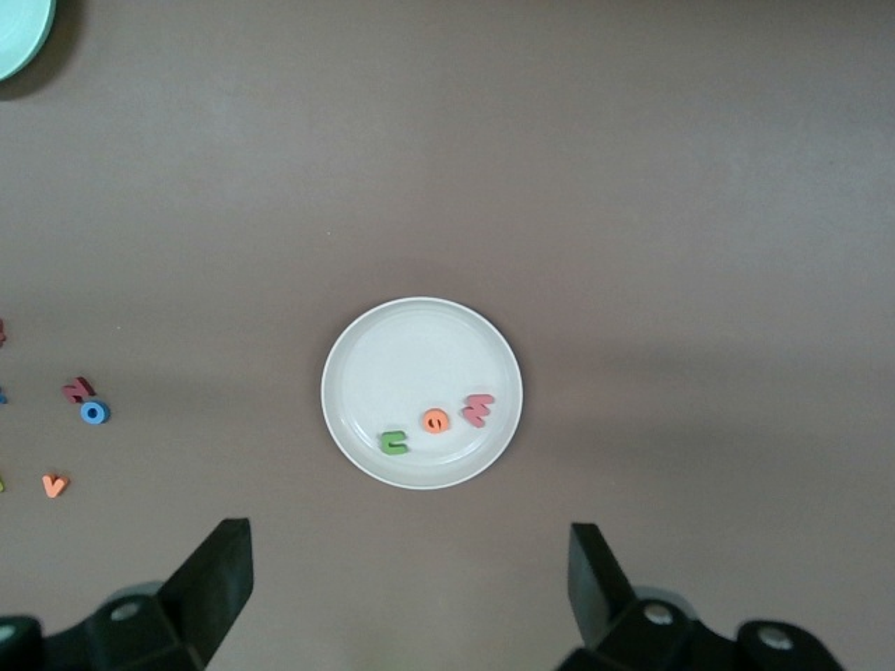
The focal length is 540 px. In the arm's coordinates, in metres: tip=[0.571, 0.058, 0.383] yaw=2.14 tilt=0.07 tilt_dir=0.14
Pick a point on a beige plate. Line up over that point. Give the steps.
Beige plate: at (406, 350)
Going straight down, the gripper lands at: (447, 328)
Offset right in the image ≈ -0.041 m
Offset up in the image ≈ -0.022 m
Image right, in the arm's axes = (cos(yaw), sin(yaw)) = (cos(2.14), sin(2.14)) = (-0.539, 0.842)
Image up, in the arm's axes = (-sin(yaw), cos(yaw)) = (-0.842, -0.539)
Move = offset right * image right + offset up * image up = -0.041 * (-0.539, 0.842) + (-0.022) * (-0.842, -0.539) = (0.041, -0.023) m
New position = tip + move = (0.571, 0.058) + (0.041, -0.023) = (0.612, 0.035) m
Distance to move = sqrt(0.041^2 + (-0.023)^2) = 0.047 m
Lined up already (within 0.02 m)? 0.047 >= 0.02, so no
